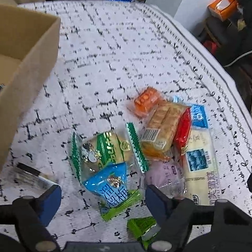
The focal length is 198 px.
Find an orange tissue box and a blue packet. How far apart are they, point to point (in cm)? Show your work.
Orange tissue box: at (222, 7), depth ≈ 62.2 cm
Blue packet: at (111, 187), depth ≈ 19.0 cm
Offset in the image plane ≈ 84.9 cm
Depth offset = 62.2 − 19.0 = 43.2 cm
Straight-line distance = √(offset in the image plane² + depth offset²) = √(84.9² + 43.2²) = 95.3 cm
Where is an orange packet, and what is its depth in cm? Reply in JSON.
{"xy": [145, 100], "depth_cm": 25.2}
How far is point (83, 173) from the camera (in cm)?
20.6
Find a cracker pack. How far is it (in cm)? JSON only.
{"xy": [161, 126], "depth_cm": 22.9}
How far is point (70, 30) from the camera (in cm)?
33.2
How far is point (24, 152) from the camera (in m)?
0.22
